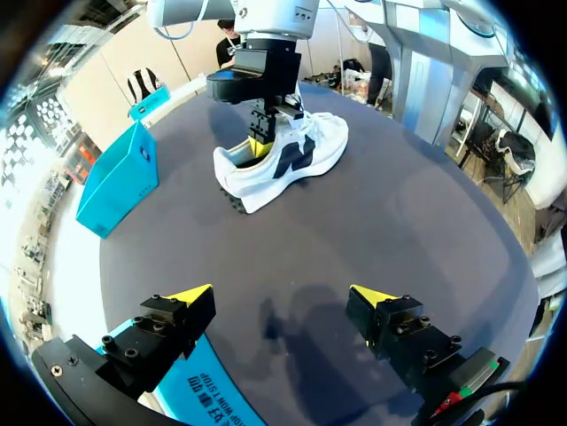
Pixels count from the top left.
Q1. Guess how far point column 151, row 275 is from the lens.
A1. 31.4 cm

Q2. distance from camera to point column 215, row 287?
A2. 28.2 cm

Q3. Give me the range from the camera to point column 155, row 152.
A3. 56.4 cm

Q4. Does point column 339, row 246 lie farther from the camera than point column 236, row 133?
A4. no

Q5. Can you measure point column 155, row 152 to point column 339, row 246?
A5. 70.3 cm

